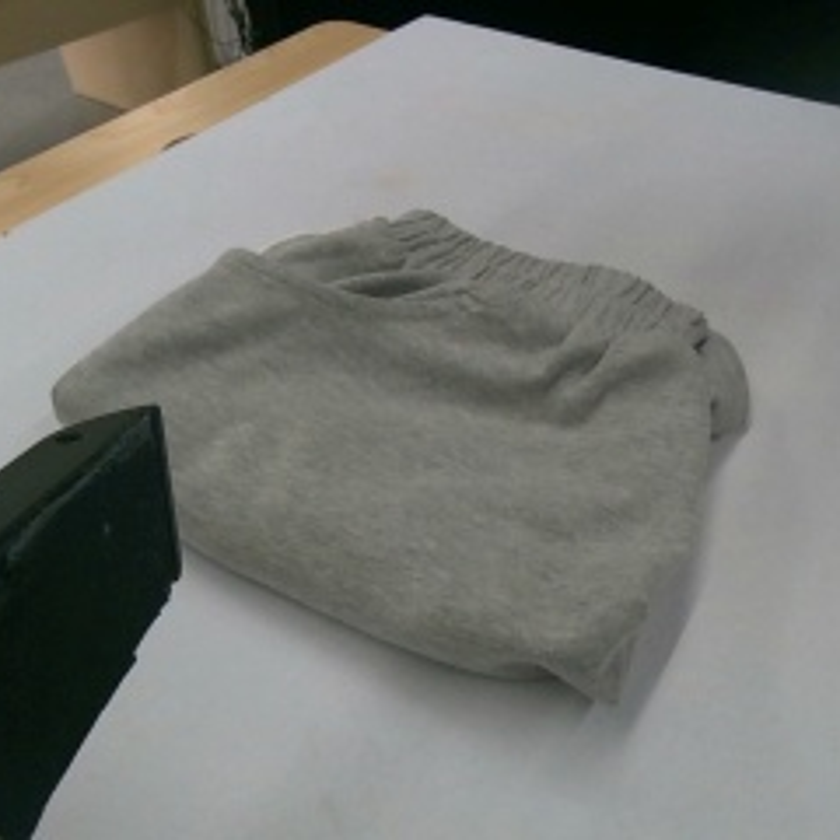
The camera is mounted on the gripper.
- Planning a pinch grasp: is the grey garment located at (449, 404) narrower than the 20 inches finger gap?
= Yes
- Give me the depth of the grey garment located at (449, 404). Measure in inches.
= 11.2
